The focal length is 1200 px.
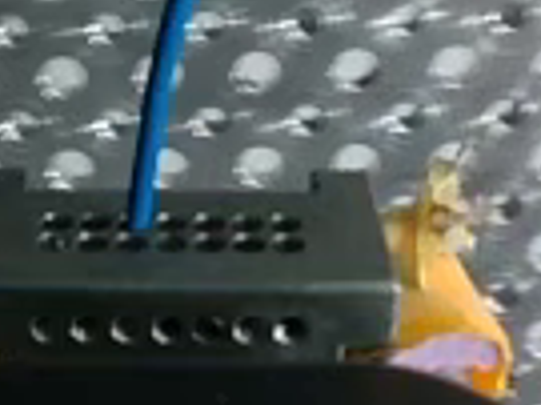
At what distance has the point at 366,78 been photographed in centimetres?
26.3

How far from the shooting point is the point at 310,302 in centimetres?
11.2

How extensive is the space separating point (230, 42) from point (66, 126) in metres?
0.039

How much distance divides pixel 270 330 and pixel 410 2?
0.512 feet

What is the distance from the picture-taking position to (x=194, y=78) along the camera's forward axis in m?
0.252

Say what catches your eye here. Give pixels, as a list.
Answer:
- grey connector (162,258)

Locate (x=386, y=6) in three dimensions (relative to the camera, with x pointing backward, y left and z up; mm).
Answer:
(-255, -24, 41)

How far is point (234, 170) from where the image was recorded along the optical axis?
262 mm

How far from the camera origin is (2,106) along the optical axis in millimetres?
251

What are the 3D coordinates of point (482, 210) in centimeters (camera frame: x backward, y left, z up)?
(-27.8, -4.8, -0.2)

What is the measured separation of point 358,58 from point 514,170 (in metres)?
0.045

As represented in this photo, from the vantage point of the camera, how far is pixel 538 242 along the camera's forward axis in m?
0.282

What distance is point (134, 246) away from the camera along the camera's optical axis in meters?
0.116

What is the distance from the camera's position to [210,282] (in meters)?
0.111
